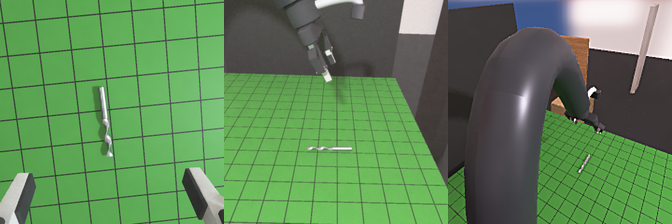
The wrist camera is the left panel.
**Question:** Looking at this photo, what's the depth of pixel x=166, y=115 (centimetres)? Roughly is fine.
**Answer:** 30

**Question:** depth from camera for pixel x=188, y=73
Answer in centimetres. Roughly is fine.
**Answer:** 29

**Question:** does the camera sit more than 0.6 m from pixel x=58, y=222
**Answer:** No

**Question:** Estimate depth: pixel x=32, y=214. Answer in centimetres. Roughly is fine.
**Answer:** 30

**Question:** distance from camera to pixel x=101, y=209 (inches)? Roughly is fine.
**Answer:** 12

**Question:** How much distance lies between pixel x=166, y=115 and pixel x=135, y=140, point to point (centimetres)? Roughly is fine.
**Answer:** 6

